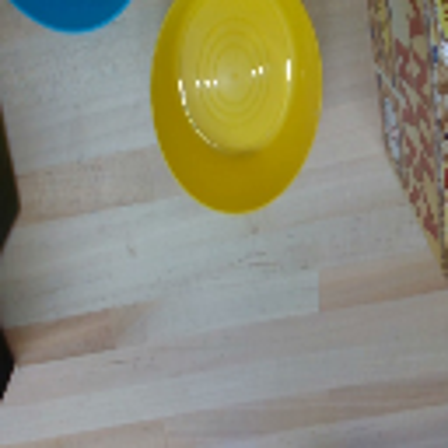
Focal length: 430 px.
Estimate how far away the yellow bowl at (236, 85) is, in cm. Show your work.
Physical size ~ 11.8 cm
Opposite edges: (155, 106), (320, 106)
Apparent size = 320 - 155 = 165 px
Distance = focal length * physical size / apparent size = 430 * 11.8 / 165 = 30.8 cm
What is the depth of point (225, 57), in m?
0.322
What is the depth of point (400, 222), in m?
0.373
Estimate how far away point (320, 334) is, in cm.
41.7
